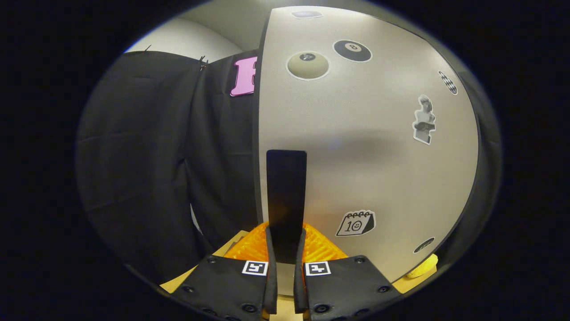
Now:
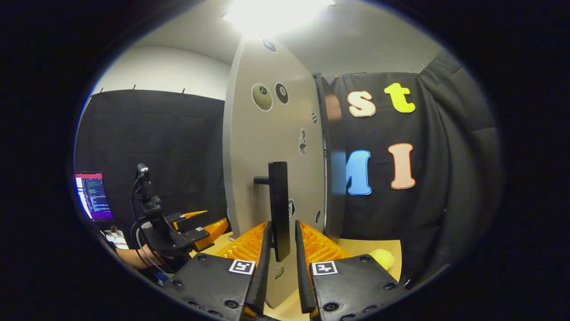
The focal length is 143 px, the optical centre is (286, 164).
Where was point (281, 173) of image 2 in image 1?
moved
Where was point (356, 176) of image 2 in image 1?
hidden
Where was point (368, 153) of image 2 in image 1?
hidden
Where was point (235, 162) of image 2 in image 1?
moved
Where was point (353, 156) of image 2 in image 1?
hidden
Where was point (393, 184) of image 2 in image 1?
hidden
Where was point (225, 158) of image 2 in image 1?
moved
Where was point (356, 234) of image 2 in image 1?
hidden
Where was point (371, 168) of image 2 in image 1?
hidden
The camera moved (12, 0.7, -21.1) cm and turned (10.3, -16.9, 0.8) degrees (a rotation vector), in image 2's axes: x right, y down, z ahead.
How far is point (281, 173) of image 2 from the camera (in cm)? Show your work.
Same point in image 1: it moved, so can't triangulate
Estimated depth ≈ 14.3 cm
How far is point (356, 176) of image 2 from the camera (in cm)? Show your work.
Same point in image 1: hidden, so can't triangulate
Estimated depth ≈ 79.8 cm
